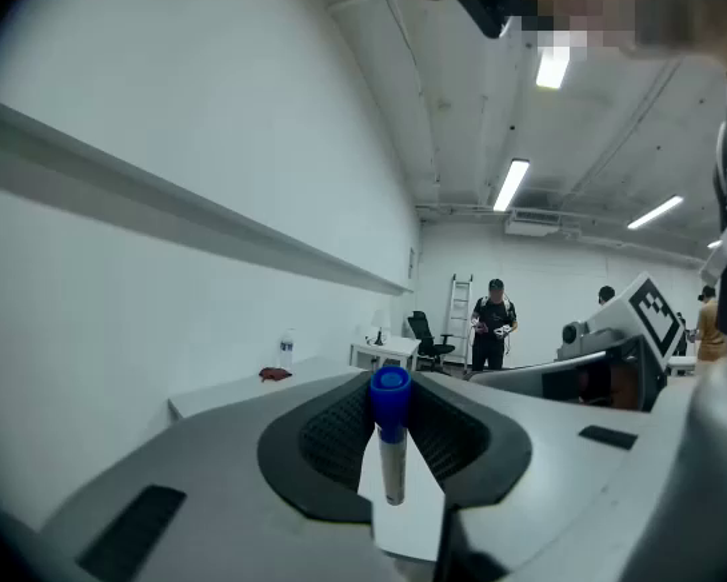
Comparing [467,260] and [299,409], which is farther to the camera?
[467,260]

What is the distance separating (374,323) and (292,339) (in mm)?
982

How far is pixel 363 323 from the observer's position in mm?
2126

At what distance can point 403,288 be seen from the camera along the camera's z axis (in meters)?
3.436

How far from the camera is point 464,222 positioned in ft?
13.130

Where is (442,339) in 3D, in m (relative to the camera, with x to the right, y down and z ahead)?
(1.649, 1.053, 4.021)

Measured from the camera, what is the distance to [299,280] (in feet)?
3.759

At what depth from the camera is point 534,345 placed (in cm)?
326.3

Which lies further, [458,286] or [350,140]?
[458,286]

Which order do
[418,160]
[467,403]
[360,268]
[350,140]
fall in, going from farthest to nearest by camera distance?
[418,160] > [360,268] > [350,140] > [467,403]

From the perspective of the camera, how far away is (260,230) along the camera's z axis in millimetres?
775

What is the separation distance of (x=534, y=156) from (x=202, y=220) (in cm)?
348.7

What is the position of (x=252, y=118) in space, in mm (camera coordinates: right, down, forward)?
(-391, -572, 506)

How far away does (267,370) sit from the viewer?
978mm

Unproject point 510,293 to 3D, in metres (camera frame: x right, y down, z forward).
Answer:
(3.032, 0.080, 3.555)

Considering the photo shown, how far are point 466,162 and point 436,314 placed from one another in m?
2.961

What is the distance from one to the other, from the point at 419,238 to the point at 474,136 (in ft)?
8.237

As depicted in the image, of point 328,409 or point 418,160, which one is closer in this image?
point 328,409

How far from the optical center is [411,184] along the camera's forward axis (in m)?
2.828

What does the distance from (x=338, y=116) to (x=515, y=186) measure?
2.314 metres

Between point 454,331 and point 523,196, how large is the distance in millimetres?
3058

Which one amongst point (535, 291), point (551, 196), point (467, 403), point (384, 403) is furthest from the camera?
point (535, 291)

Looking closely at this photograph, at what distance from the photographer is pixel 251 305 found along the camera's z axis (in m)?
0.865
